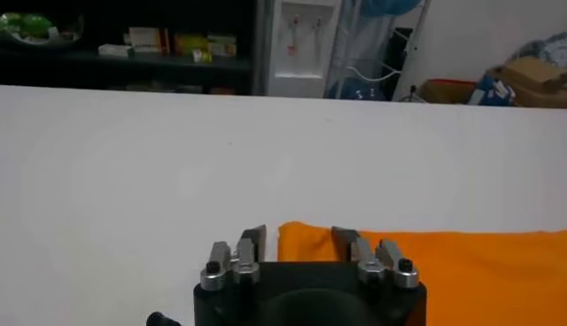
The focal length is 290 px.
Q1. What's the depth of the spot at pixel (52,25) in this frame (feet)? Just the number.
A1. 4.1

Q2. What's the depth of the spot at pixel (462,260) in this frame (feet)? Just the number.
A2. 0.7

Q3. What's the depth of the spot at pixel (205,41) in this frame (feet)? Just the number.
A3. 4.9

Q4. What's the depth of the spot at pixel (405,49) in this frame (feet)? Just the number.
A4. 5.1

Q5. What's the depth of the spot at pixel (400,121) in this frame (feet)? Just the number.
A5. 1.3

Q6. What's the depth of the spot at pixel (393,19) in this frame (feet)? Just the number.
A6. 5.5

